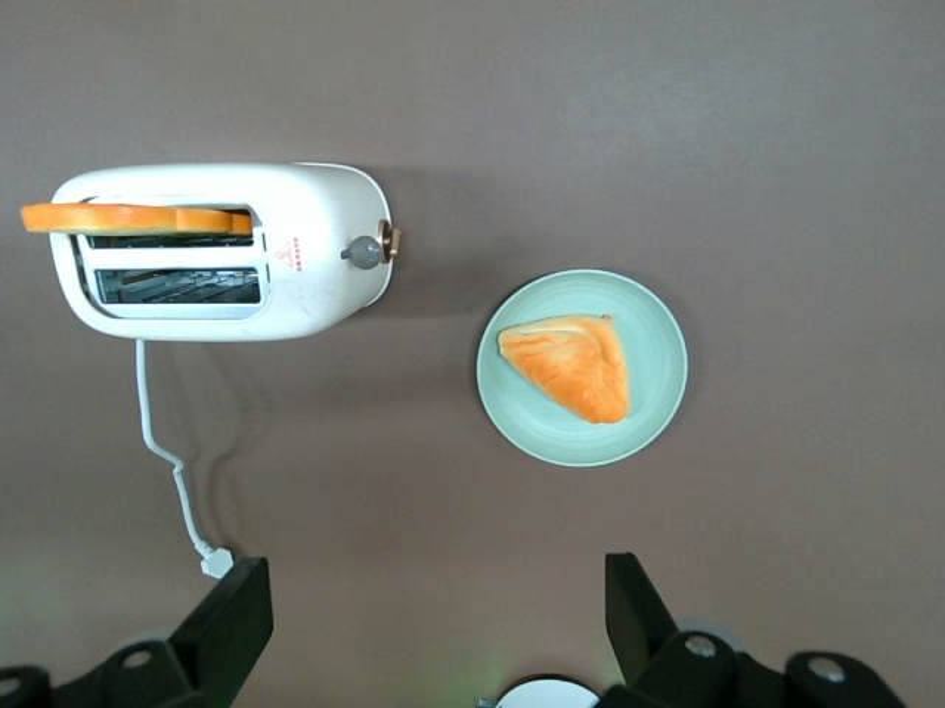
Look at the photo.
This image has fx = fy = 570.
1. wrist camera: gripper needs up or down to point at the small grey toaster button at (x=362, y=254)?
up
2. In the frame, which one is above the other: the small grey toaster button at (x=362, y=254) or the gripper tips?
the small grey toaster button at (x=362, y=254)
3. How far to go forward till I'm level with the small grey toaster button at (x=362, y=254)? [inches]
10.6
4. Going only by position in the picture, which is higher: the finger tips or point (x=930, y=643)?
the finger tips
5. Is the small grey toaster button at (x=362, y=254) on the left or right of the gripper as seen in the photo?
left
